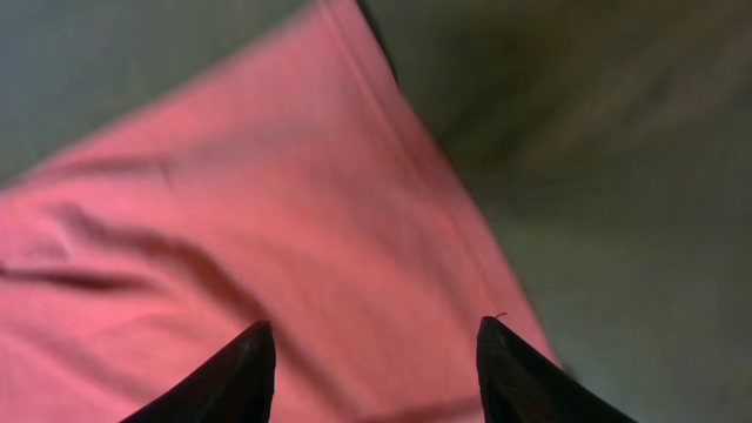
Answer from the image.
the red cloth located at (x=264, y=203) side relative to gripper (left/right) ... left
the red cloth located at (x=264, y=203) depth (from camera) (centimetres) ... 21.3
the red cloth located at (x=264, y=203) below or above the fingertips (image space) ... above
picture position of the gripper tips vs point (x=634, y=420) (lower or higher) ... higher
